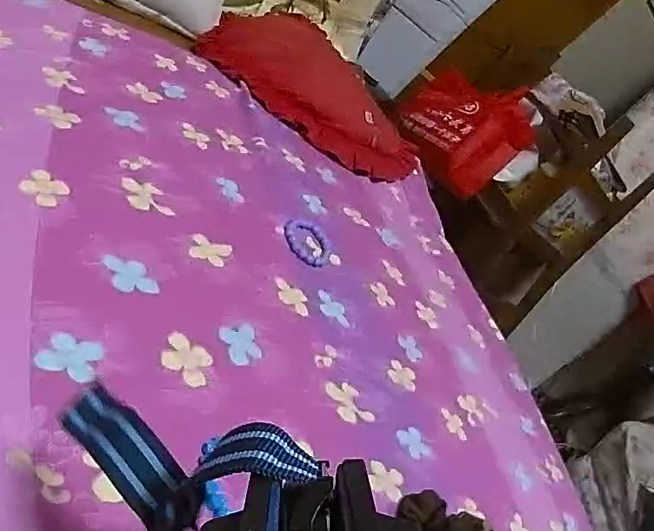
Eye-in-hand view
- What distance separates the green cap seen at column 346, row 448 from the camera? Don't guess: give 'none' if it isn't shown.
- none
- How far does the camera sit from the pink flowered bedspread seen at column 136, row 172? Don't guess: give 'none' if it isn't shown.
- About 45.2 centimeters from the camera.
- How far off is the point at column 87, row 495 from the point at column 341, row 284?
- Approximately 37.5 centimeters.
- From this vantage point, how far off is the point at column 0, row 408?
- About 23.1 centimeters from the camera.
